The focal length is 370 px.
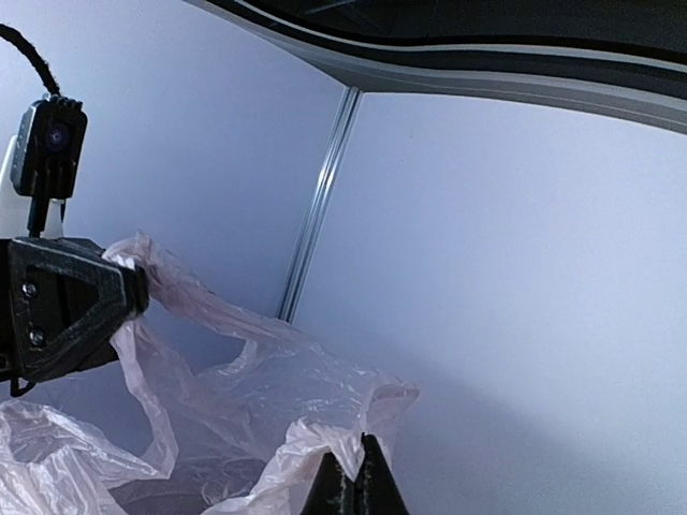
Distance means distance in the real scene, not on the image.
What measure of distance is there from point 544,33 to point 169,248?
2.412 metres

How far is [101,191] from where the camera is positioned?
49.7 centimetres

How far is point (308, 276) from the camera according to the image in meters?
0.840

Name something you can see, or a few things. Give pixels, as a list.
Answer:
- bag (248,430)

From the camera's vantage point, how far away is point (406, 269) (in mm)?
660

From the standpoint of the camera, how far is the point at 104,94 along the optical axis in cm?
45.3

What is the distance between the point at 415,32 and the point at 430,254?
2613mm

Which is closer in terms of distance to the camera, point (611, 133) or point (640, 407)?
point (640, 407)

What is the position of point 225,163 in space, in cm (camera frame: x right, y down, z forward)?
(-23.2, -17.3, 64.7)

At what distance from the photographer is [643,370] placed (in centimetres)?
36.5

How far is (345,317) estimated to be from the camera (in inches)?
29.43

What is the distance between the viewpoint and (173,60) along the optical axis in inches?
20.17

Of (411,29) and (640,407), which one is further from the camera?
(411,29)

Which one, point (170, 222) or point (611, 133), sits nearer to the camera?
point (611, 133)

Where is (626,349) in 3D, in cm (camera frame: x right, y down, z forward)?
(38.1, 12.9, 38.8)

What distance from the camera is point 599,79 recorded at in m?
1.719

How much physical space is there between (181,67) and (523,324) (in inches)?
27.57

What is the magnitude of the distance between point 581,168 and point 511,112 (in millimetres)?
156
